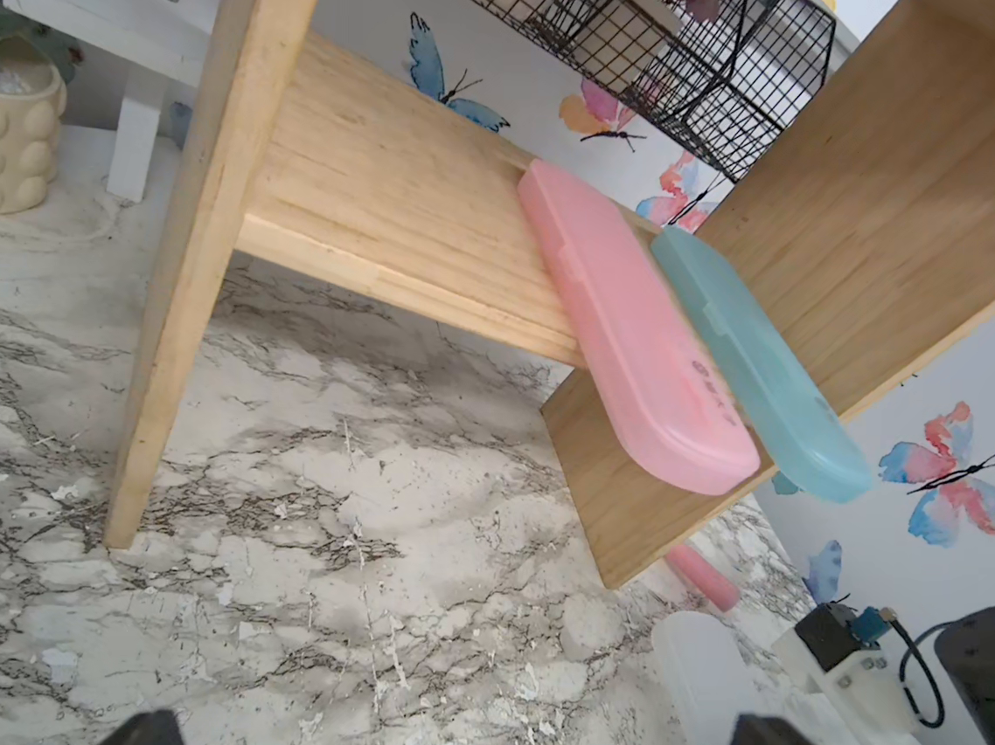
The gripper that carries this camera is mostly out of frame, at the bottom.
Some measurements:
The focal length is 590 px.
* **lateral move to align with the pink case seen at (683, 434):** 9 cm to the right.
* **gripper approach offset of the pink case seen at (683, 434):** 14 cm.
